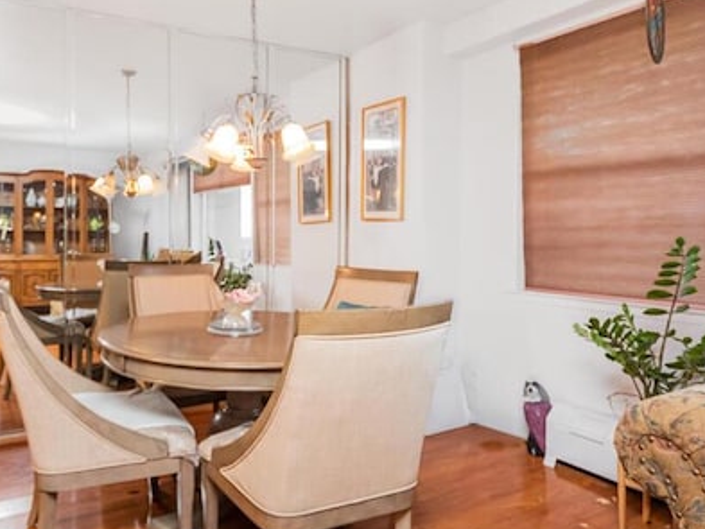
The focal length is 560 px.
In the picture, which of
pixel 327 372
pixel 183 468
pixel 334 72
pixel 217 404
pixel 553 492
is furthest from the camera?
pixel 334 72

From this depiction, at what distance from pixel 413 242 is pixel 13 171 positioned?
98.2 inches

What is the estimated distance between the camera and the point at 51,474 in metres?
1.68

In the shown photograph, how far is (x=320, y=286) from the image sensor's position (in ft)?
14.0

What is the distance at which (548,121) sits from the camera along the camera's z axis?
10.9 ft

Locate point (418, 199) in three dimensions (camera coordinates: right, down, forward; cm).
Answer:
(40, -41, 360)

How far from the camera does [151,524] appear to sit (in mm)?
2152

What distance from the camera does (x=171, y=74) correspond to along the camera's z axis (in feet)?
11.6

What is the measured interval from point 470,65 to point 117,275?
2.60 meters

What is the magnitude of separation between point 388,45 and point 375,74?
0.68ft

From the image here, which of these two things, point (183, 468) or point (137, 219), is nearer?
point (183, 468)

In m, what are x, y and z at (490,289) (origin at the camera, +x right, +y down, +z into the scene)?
(0.83, 0.15, 3.64)

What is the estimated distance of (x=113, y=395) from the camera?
227 centimetres

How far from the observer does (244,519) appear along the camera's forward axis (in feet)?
7.70

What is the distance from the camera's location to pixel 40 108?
3.08m

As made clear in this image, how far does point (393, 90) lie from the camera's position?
3.77m

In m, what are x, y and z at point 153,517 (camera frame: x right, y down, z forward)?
(-0.83, 1.05, 2.26)

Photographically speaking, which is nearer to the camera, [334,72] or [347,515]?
[347,515]

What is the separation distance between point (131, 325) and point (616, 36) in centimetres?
279

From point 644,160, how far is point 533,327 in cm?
106

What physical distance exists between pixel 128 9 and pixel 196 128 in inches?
36.2

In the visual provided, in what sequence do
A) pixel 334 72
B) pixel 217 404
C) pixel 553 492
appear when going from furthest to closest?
pixel 334 72 → pixel 217 404 → pixel 553 492
